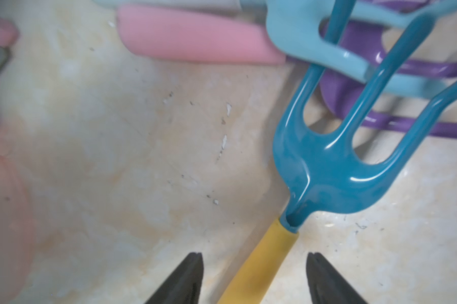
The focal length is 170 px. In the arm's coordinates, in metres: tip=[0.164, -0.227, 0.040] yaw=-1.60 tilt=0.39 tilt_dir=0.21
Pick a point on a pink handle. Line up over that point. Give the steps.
Pink handle: at (161, 33)
Going straight down, the gripper lands at: (253, 231)
Offset right in the image ≈ -0.048 m
Offset up in the image ≈ 0.116 m
Image right, in the arm's axes = (cos(yaw), sin(yaw)) = (cos(-1.60), sin(-1.60)) = (-0.029, -1.000)
Image up, in the arm's axes = (-sin(yaw), cos(yaw)) = (1.000, -0.029)
Move = offset right * image right + offset up * image up = -0.048 * (-0.029, -1.000) + 0.116 * (1.000, -0.029) = (0.117, 0.045) m
Target = tip + move = (0.164, -0.227) + (0.117, 0.045) = (0.281, -0.182) m
Distance to move = sqrt(0.117^2 + 0.045^2) = 0.125 m
Lined up already (within 0.02 m)? 0.125 >= 0.02, so no
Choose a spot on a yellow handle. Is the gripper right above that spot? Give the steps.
Yellow handle: at (247, 287)
Going straight down, the gripper lands at: (253, 231)
Offset right in the image ≈ -0.002 m
Offset up in the image ≈ -0.024 m
Image right, in the arm's axes = (cos(yaw), sin(yaw)) = (cos(-1.60), sin(-1.60)) = (-0.029, -1.000)
Image up, in the arm's axes = (-sin(yaw), cos(yaw)) = (1.000, -0.029)
Move = offset right * image right + offset up * image up = -0.002 * (-0.029, -1.000) + (-0.024) * (1.000, -0.029) = (-0.024, 0.003) m
Target = tip + move = (0.164, -0.227) + (-0.024, 0.003) = (0.140, -0.224) m
Distance to move = sqrt((-0.024)^2 + 0.003^2) = 0.024 m
Lined up (within 0.02 m)? 0.024 >= 0.02, so no
